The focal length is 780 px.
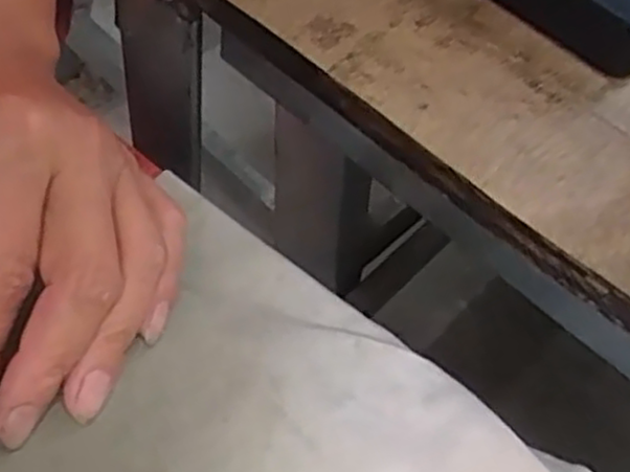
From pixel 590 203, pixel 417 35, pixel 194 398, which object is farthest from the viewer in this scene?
pixel 417 35

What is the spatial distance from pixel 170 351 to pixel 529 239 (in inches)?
4.56

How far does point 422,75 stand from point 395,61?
11mm

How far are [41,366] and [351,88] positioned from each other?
13.5 cm

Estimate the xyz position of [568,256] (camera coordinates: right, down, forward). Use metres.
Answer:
(0.076, 0.006, 0.239)

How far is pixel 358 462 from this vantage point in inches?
8.77

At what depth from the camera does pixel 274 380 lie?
0.231 m

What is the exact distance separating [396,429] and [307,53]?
13.0 centimetres

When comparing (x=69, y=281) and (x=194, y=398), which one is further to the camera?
(x=194, y=398)

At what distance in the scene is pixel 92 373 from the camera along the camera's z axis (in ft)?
0.701

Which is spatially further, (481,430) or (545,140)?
(545,140)

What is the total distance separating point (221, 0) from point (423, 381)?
0.154 metres

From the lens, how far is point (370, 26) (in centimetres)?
28.1

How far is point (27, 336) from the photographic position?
20.4 centimetres

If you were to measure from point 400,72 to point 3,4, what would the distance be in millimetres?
142

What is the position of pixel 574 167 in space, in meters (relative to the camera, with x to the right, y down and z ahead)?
(0.084, -0.022, 0.258)

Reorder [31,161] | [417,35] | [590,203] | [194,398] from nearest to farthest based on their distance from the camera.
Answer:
[31,161] → [194,398] → [590,203] → [417,35]

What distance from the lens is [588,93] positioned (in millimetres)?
275

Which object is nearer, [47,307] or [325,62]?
[47,307]

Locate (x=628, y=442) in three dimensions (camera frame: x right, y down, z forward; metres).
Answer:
(0.123, 0.081, 0.318)

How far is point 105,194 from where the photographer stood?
0.713ft

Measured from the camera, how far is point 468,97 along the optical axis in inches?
10.60

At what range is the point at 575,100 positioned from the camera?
0.893 ft
